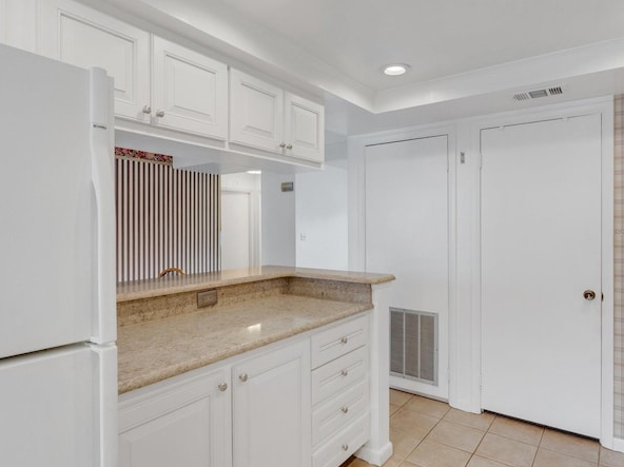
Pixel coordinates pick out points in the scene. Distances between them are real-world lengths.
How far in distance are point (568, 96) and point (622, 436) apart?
84.2 inches

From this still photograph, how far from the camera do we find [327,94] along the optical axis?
8.18 feet

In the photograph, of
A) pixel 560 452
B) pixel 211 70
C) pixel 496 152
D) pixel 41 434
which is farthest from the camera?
pixel 496 152

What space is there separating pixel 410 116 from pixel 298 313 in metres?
1.74

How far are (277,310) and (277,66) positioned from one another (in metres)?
1.28

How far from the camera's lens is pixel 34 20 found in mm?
1354

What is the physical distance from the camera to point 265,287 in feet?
8.47

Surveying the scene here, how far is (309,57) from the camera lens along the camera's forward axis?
2287 millimetres

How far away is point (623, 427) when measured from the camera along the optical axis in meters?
2.48

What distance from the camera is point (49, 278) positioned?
32.3 inches

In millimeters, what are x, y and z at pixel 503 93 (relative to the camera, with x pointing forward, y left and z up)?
(2478, -1176, 862)

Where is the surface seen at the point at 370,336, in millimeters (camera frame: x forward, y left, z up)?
(2349, -339, -596)

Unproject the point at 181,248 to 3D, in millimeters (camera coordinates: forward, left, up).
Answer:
(5019, 1592, -180)

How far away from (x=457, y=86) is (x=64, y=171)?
2.40 meters

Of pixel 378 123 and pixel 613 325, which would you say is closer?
pixel 613 325

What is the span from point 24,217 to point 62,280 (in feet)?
0.47

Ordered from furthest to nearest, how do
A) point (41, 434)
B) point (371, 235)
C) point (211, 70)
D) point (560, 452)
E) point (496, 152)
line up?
point (371, 235), point (496, 152), point (560, 452), point (211, 70), point (41, 434)

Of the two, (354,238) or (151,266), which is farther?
(151,266)

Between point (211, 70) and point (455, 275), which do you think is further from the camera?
point (455, 275)

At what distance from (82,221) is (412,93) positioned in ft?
7.90

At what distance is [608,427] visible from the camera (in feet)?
8.27

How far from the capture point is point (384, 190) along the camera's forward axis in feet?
11.4

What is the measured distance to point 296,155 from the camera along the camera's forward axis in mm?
2382
